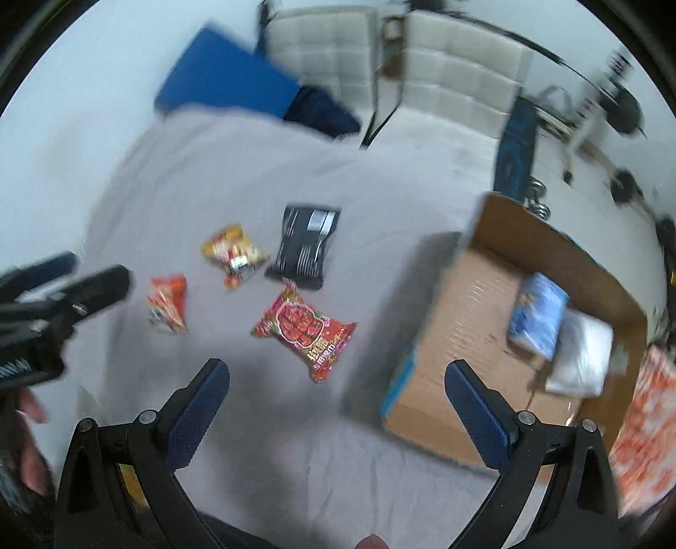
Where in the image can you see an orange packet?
[168, 302]

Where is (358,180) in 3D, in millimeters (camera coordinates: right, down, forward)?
(34, -165, 383)

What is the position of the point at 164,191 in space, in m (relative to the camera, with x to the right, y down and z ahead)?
(-0.363, -0.201, 0.440)

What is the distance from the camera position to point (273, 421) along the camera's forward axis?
0.315 meters

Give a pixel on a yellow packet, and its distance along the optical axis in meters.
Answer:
(231, 250), 0.350 meters

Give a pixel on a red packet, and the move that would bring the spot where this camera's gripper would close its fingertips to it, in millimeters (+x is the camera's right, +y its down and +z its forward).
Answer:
(305, 328), offset (-38, 15, 186)

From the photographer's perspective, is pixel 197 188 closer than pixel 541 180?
Yes

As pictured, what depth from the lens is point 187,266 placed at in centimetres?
39.0

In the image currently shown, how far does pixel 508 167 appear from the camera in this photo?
1014mm

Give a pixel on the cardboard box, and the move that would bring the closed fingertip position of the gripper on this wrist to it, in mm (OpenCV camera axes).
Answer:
(473, 296), offset (184, -24, 187)

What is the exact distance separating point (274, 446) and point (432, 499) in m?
0.240

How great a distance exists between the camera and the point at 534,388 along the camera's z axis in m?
0.273

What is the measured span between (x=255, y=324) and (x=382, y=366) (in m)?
0.181

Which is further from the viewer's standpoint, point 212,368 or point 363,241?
point 363,241

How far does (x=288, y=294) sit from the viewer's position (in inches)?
13.01

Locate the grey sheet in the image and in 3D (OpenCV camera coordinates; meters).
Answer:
(254, 169), at (-0.147, -0.211, 0.420)

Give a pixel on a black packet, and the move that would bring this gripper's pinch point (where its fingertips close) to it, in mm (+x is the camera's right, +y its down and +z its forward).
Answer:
[305, 246], offset (-42, -92, 222)

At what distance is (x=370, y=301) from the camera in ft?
1.107

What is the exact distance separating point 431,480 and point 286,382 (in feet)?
0.810

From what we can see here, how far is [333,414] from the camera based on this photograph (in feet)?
1.011

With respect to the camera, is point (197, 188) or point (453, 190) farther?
point (197, 188)

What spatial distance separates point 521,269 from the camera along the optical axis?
31.3cm

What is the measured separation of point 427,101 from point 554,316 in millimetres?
870
